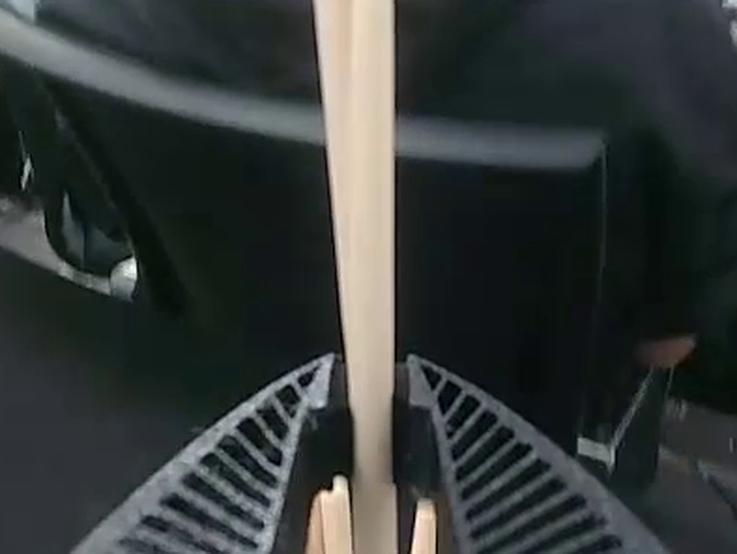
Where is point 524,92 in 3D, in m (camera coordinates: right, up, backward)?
(0.087, 0.103, -0.467)

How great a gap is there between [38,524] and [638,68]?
387 millimetres

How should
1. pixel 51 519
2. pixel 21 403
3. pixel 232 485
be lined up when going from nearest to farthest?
1. pixel 232 485
2. pixel 51 519
3. pixel 21 403

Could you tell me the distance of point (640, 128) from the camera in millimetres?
471

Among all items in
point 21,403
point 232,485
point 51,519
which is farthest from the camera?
point 21,403

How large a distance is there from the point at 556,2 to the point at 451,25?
0.197ft

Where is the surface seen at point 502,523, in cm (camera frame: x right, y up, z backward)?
(1.5, -2.8, -9.6)

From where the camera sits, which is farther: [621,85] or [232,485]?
[621,85]

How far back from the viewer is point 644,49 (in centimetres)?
46.5

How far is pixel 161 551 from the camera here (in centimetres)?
9.2

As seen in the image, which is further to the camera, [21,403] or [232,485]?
[21,403]

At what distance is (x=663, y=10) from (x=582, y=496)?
1.425 feet

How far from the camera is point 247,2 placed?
487mm

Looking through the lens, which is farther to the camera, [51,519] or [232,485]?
[51,519]

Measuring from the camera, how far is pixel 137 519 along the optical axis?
0.313ft

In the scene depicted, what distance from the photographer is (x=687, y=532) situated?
1.352 feet

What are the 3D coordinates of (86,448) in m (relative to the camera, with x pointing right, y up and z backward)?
(-0.147, -0.090, -0.465)

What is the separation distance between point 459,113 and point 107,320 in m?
0.27

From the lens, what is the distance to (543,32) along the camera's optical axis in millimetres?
459

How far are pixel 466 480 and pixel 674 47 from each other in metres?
0.43

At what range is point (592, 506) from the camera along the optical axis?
9.6cm

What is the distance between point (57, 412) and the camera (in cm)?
48.9

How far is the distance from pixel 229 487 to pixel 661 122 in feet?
1.40
